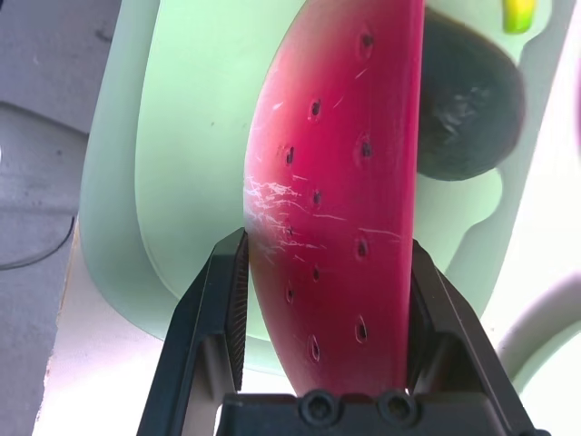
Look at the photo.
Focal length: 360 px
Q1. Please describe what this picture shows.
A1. A black gripper is holding a red, seed-speckled toy watermelon wedge above a pale green tray that contains a dark, rounded object.

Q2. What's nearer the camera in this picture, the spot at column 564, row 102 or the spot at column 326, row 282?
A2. the spot at column 326, row 282

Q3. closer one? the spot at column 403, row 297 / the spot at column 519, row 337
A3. the spot at column 403, row 297

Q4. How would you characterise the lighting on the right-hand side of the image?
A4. Very bright and overexposed.

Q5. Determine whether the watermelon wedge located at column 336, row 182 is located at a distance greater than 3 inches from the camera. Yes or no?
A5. yes

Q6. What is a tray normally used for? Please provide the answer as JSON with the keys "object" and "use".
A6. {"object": "tray", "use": "holding or carrying items"}

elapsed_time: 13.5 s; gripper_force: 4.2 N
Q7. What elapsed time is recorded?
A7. The recorded elapsed time is 13.5 s.

